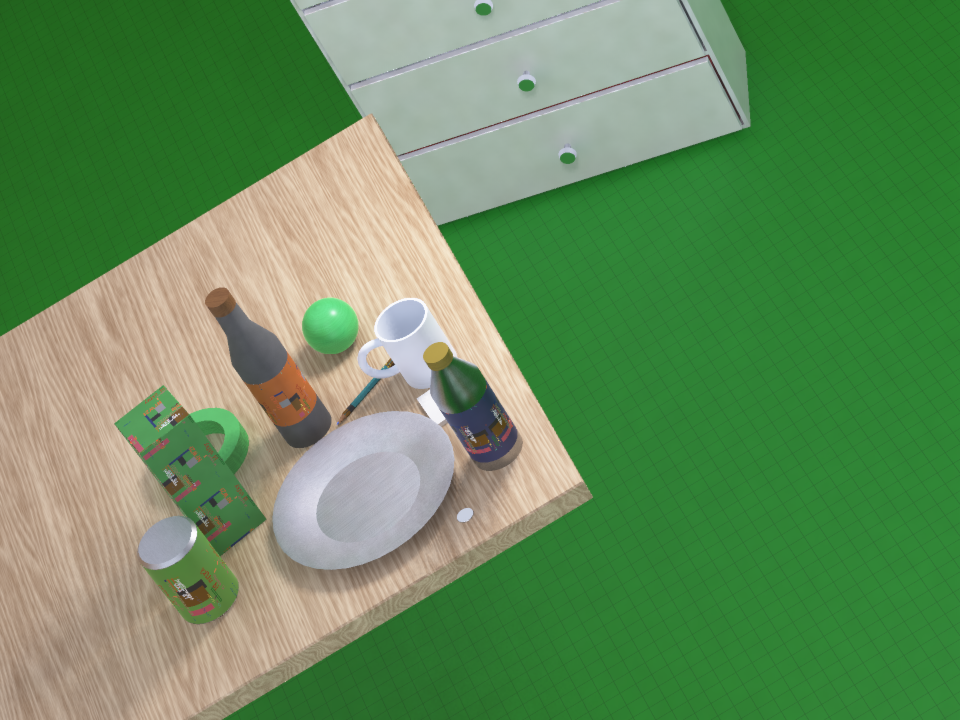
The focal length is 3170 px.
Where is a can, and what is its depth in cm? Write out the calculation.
Position in the image: (188, 569)
Edge pixels: (153, 525), (222, 615)
Size in pixels = √((222 - 153)² + (615 - 525)²) = 113 px
Real size ≈ 12.7 cm
Distance from the camera = focal length · real size / size in pixels = 3170 · 12.7 / 113 = 356.3 cm
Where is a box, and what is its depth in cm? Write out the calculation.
Position in the image: (190, 469)
Edge pixels: (140, 403), (242, 538)
Size in pixels = √((242 - 140)² + (538 - 403)²) = 169 px
Real size ≈ 20.1 cm
Distance from the camera = focal length · real size / size in pixels = 3170 · 20.1 / 169 = 377.0 cm
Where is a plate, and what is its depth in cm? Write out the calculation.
Position in the image: (363, 490)
Edge pixels: (281, 548), (445, 432)
Size in pixels = √((445 - 281)² + (548 - 432)²) = 201 px
Real size ≈ 22.4 cm
Distance from the camera = focal length · real size / size in pixels = 3170 · 22.4 / 201 = 353.3 cm
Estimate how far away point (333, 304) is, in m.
3.70
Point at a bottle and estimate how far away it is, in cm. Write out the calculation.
Position in the image: (270, 374)
Edge pixels: (243, 381), (286, 351)
Size in pixels = √((286 - 243)² + (381 - 351)²) = 52 px
Real size ≈ 6.0 cm
Distance from the camera = focal length · real size / size in pixels = 3170 · 6.0 / 52 = 365.8 cm
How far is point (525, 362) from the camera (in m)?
4.70
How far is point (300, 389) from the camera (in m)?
3.61
